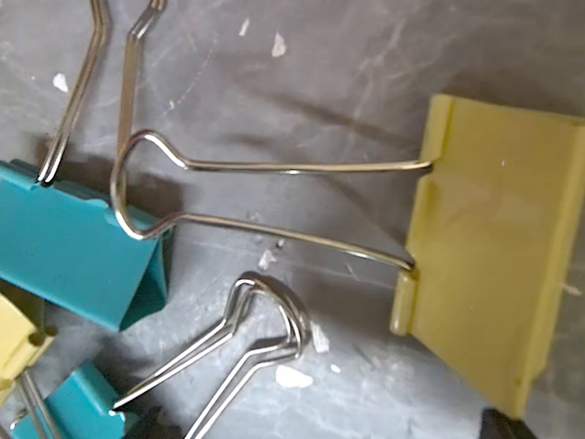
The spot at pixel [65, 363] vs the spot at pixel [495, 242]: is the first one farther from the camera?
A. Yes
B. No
A. Yes
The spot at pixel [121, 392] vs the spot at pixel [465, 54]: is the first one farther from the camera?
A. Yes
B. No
A. Yes
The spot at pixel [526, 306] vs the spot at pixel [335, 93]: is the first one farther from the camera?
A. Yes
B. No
B. No
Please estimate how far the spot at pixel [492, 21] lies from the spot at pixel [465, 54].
0.8 cm
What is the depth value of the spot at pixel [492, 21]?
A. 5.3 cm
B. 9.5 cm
B. 9.5 cm
